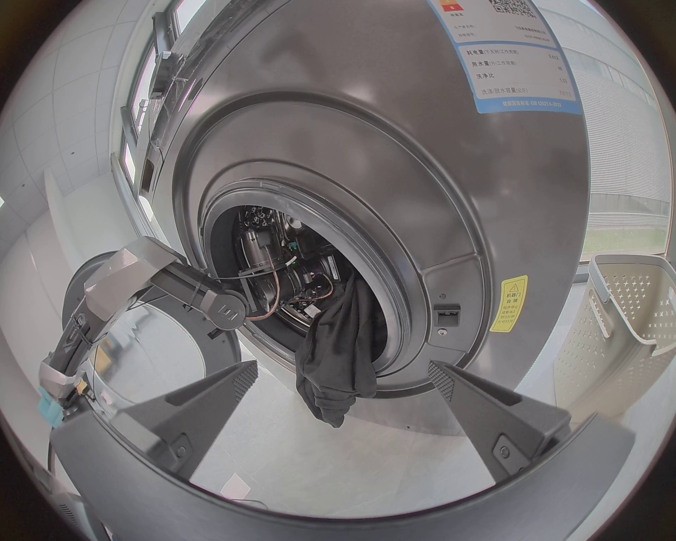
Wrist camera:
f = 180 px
### Check: the spot at pixel (186,162) nearer than 32 cm to camera? Return a boolean.
true

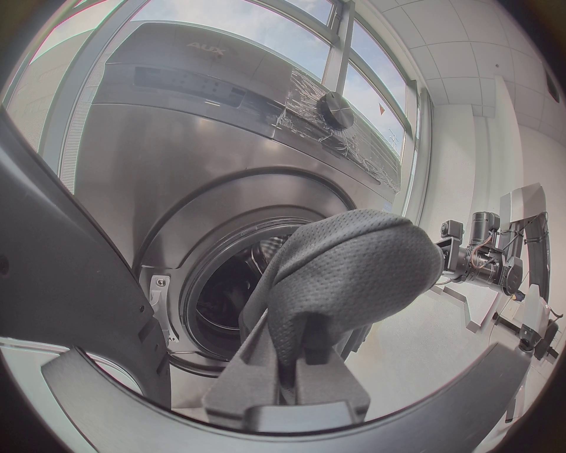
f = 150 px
### Check: the spot at pixel (377,142) nearer than 20 cm to camera? Return a boolean.
false

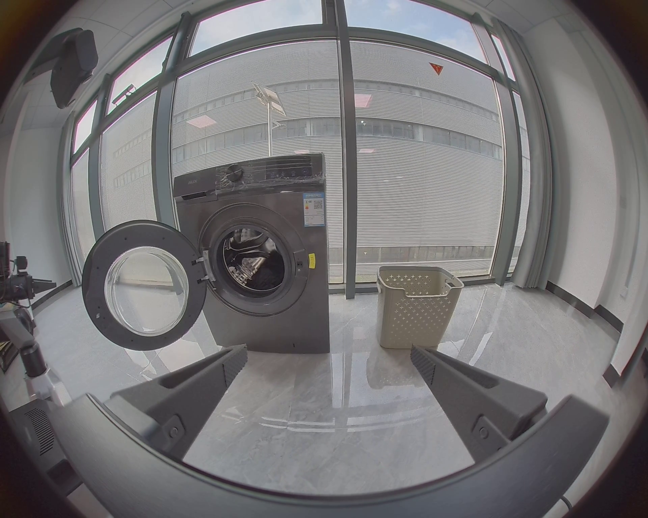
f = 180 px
### Check: the spot at pixel (393,258) nearer than 60 cm to camera? Return a boolean.
false

